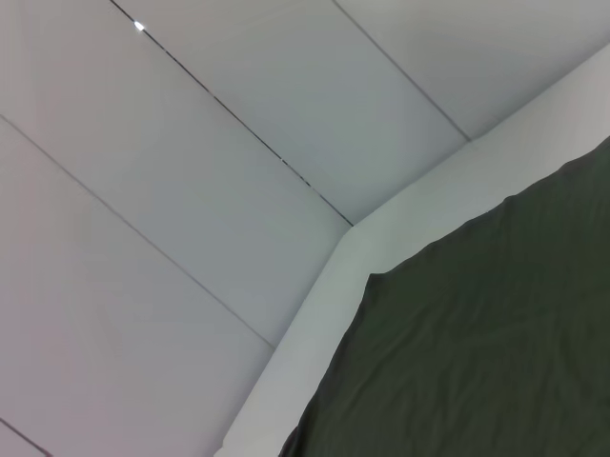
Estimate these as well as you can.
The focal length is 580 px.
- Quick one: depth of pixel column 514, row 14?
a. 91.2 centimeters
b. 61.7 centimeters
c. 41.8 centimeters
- a.
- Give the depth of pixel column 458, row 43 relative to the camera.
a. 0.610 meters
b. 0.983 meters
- b.
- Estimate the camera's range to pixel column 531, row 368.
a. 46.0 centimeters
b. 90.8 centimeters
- a.
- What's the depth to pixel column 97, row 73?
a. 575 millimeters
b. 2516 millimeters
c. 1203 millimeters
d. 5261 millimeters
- c.
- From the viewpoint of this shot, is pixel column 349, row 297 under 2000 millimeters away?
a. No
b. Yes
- b.
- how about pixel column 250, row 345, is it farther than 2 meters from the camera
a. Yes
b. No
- b.
